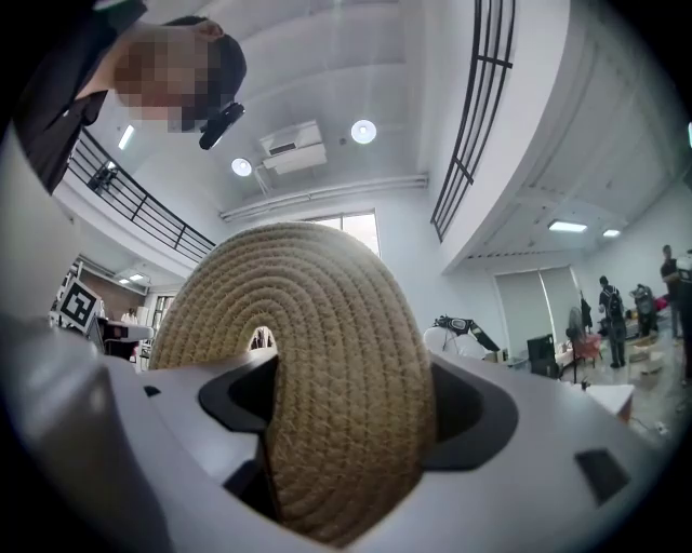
What's the distance to pixel (443, 309) from the camera position? Report lengths in metres. Number only. 2.78
what's the real distance pixel (443, 309) to pixel (427, 194)
Report lengths in metres. Number only. 2.97
Depth of pixel (309, 156) from the viewer? Report lengths in metres. Number only. 3.45
In terms of distance from the camera, by what margin does pixel (335, 129) exceed pixel (488, 230)? Report lengths in metres. Number only. 1.26
How far does pixel (418, 142) lie from the point of view of this shot? Report lengths in metres. Number only. 3.49
I'd like the distance from the camera to pixel (427, 194). Report lengths in metres. Number only. 3.85
Please report the distance between the lens and pixel (329, 158). Report lengths in metres. Number only. 4.06
